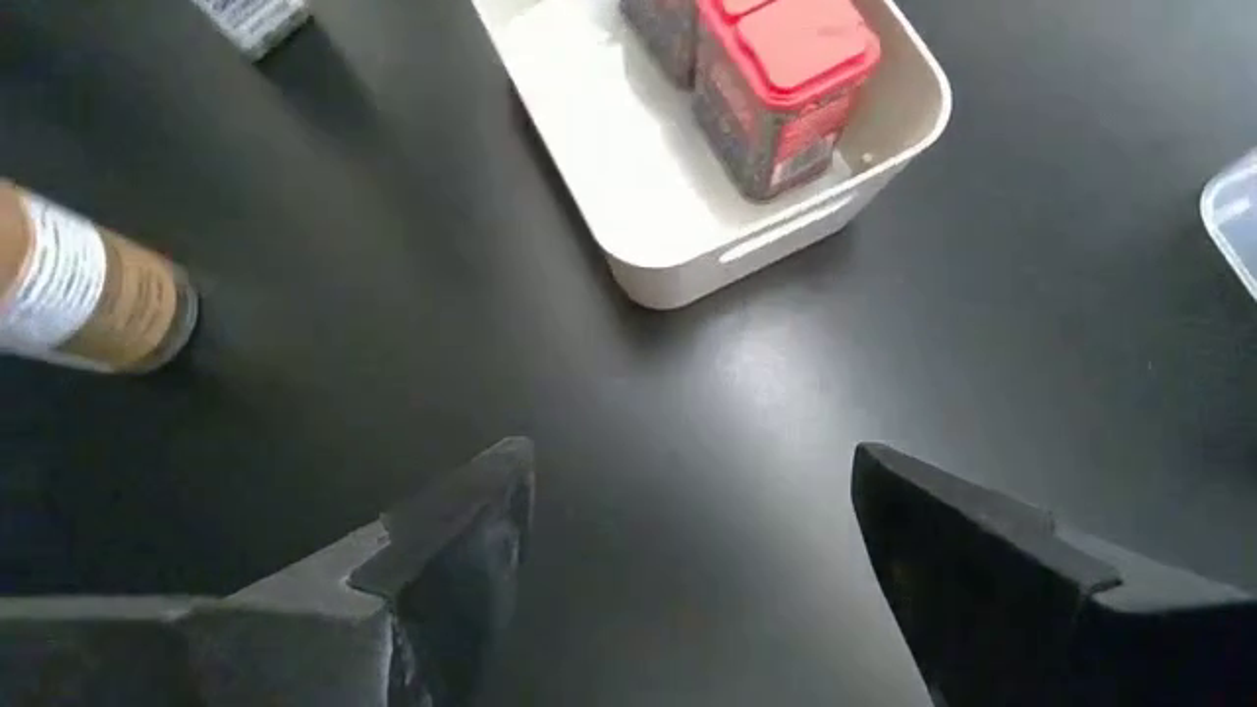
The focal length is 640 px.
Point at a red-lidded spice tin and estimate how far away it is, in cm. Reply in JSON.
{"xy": [664, 46], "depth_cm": 30.1}
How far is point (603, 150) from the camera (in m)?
0.314
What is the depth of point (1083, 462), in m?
0.272
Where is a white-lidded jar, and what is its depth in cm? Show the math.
Position in the image: (99, 297)
Edge pixels: (72, 365), (103, 229)
Size in the image = √((103 - 72)² + (365 - 229)²) = 139 px
Actual size ≈ 5.8 cm
Distance = focal length × actual size / size in the image = 640 × 5.8 / 139 = 26.7 cm
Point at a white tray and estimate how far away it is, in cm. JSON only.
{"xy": [570, 75], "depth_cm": 32.1}
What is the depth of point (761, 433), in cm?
28.3
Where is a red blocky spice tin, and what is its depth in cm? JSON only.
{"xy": [788, 50], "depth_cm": 22.6}
